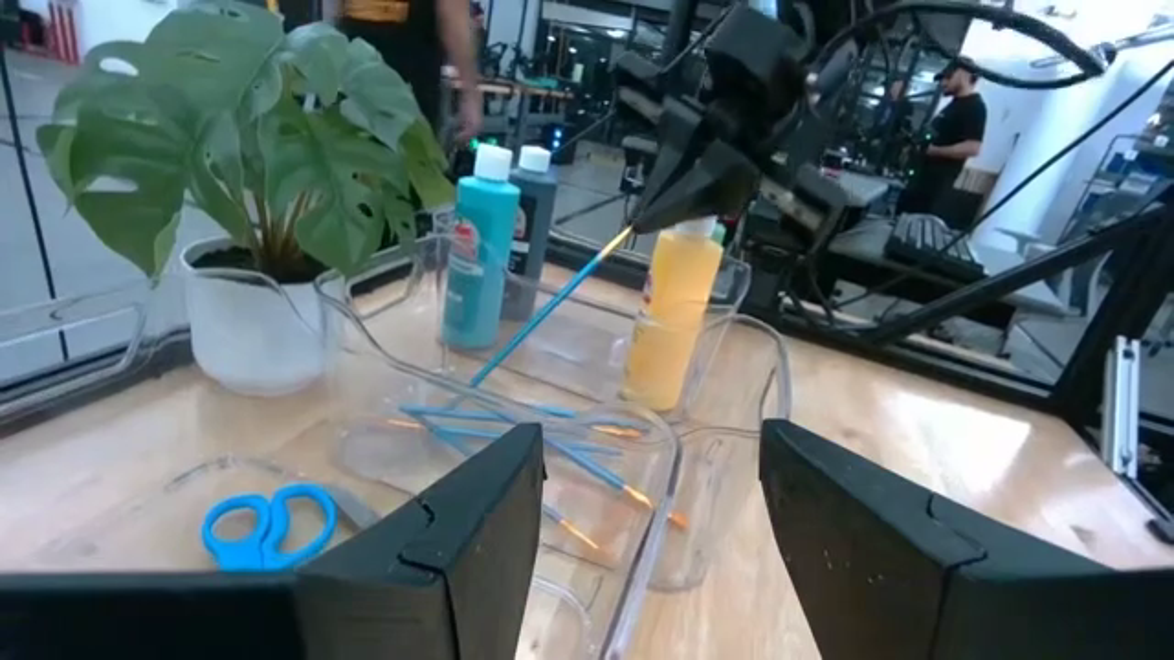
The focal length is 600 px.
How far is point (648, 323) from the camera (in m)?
0.45
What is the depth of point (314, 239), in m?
0.29
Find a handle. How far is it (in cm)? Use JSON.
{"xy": [279, 503], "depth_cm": 29.5}
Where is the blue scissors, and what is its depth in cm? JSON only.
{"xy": [254, 552], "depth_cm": 26.2}
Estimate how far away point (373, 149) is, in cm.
31.2
